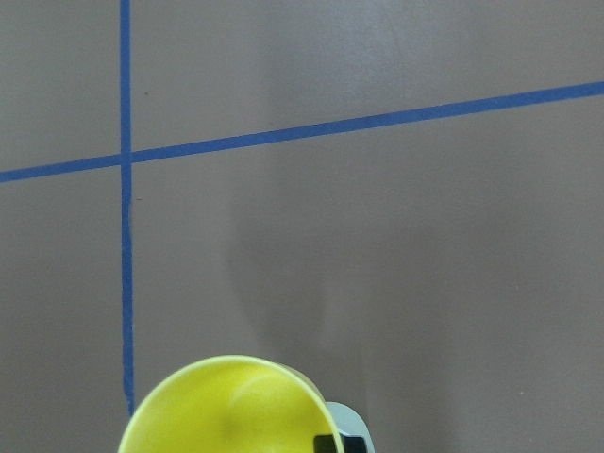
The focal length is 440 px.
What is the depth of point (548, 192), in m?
0.32
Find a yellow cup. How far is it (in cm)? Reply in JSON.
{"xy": [225, 403], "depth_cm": 21.4}
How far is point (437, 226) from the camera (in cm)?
33.5
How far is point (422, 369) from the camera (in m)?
0.32
